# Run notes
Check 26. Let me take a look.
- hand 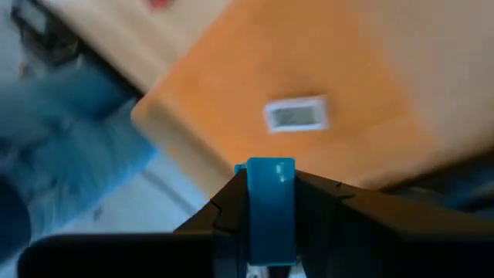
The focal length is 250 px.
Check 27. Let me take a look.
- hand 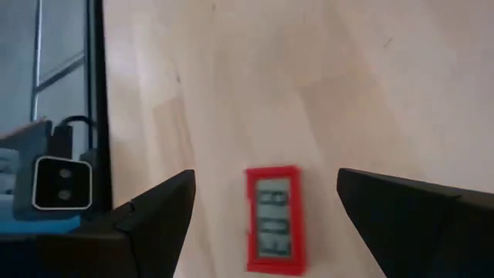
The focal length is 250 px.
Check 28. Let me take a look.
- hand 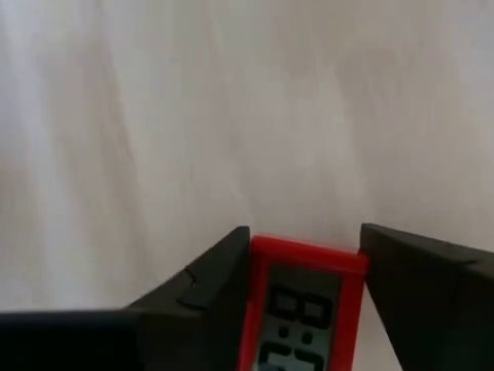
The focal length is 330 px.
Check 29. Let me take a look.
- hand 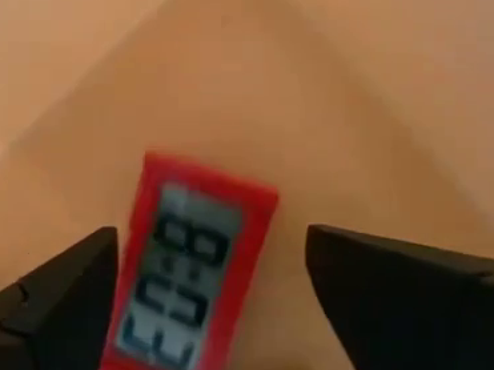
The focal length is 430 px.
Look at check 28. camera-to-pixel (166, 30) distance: 15.1 cm
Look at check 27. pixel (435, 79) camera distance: 14.6 cm
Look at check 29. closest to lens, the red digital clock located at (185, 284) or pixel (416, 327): Pixel (416, 327)
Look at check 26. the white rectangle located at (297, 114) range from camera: 27.6 cm
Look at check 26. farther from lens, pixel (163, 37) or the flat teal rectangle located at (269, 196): Pixel (163, 37)
